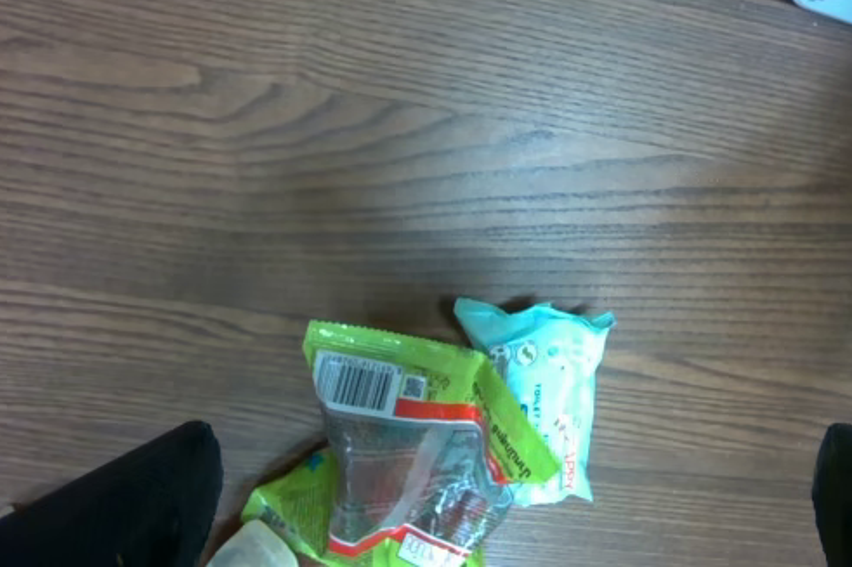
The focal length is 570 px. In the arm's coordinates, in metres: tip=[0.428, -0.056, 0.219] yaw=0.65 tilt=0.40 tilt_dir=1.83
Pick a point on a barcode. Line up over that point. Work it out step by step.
Barcode: at (358, 382)
Where the gripper would land: (444, 281)
Gap right in the picture ≈ -0.040 m
Gap up in the picture ≈ -0.035 m
Picture right, in the arm's axes = (cos(yaw), sin(yaw)) = (cos(0.65), sin(0.65)) = (0.796, 0.605)
Picture up, in the arm's axes = (-sin(yaw), cos(yaw)) = (-0.605, 0.796)
Move = gap right * picture right + gap up * picture up = -0.040 * (0.796, 0.605) + (-0.035) * (-0.605, 0.796) = (-0.011, -0.052) m
New position = tip + move = (0.428, -0.056) + (-0.011, -0.052) = (0.417, -0.108) m
Length of the move = sqrt((-0.011)^2 + (-0.052)^2) = 0.053 m
Lined up before moving (within 0.02 m)? 0.053 >= 0.02, so no
